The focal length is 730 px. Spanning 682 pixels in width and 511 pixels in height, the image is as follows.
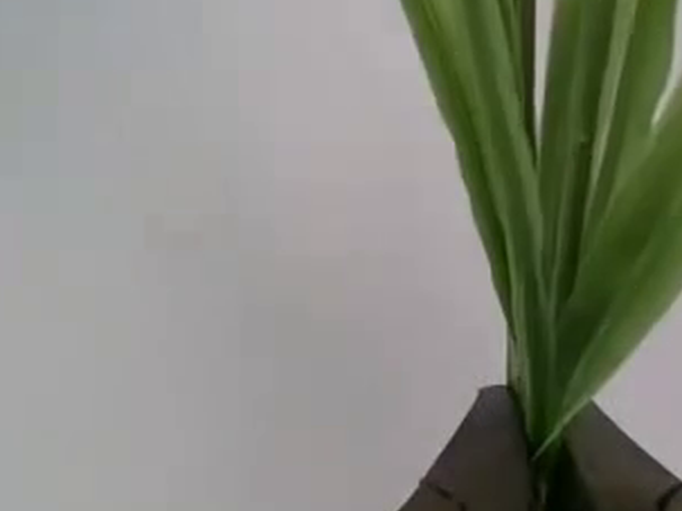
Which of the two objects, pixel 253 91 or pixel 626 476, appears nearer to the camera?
pixel 626 476

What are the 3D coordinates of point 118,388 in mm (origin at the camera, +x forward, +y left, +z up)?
(228, 65, -40)

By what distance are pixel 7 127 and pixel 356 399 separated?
13.5cm

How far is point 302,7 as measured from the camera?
242 millimetres

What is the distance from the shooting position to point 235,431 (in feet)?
0.734

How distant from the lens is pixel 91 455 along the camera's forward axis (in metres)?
0.226

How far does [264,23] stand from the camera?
0.242 meters

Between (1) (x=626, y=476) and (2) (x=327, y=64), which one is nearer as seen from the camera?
(1) (x=626, y=476)

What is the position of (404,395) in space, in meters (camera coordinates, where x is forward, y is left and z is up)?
(0.221, -0.020, -0.043)

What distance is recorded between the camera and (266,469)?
221 millimetres

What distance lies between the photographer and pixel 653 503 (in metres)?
0.064

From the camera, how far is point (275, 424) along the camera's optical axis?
22.3 cm

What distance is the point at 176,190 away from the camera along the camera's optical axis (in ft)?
0.775

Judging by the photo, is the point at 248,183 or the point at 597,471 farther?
the point at 248,183

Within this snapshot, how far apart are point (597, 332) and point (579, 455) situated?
2.1 centimetres

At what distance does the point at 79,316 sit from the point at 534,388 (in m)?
0.172

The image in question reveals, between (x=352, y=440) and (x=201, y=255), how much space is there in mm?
73
